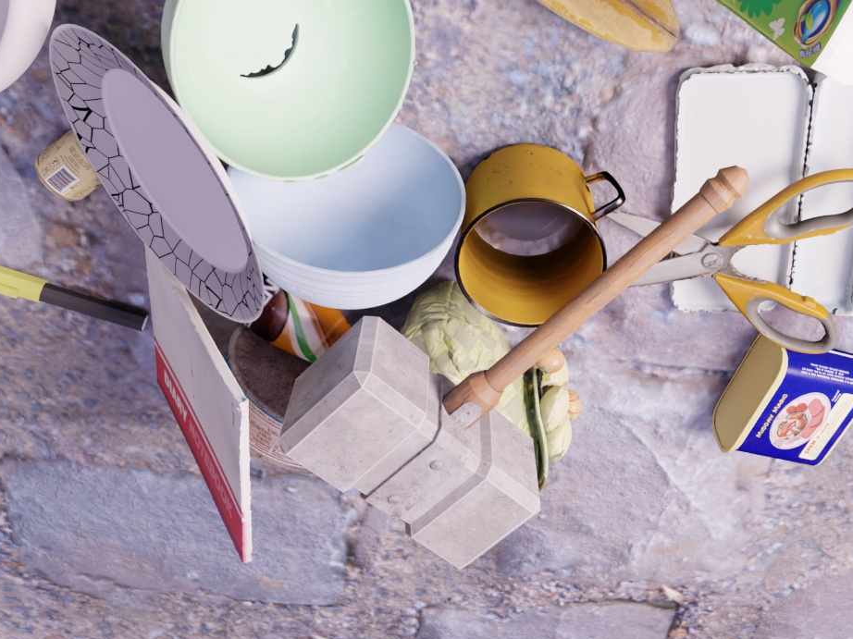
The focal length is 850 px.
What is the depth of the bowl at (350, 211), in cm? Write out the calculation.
Endpoints: (253, 250), (464, 194)
True size: about 14.5 cm
Size in pixels = sqrt((464 - 253)^2 + (250 - 194)^2) = 218 px
Distance = focal length * true size / size in pixels = 850 * 14.5 / 218 = 56.5 cm
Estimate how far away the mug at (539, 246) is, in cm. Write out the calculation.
Endpoints: (532, 143), (532, 328)
True size: about 13.0 cm
Size in pixels = 328 - 143 = 185 px
Distance = focal length * true size / size in pixels = 850 * 13.0 / 185 = 59.7 cm
